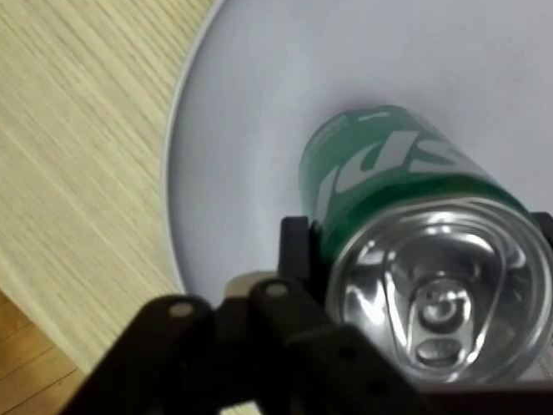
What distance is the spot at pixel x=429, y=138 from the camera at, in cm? I'd say 17.2 cm.
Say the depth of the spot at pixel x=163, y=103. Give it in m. Estimated at 0.244 m.
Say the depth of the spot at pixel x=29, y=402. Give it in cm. The spot at pixel x=29, y=402 sits about 116.4 cm away.
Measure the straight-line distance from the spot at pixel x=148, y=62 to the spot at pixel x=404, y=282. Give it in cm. ~14.6 cm
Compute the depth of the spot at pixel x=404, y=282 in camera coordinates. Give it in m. It's roughly 0.142 m from the lens.
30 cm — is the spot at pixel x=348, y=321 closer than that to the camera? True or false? true
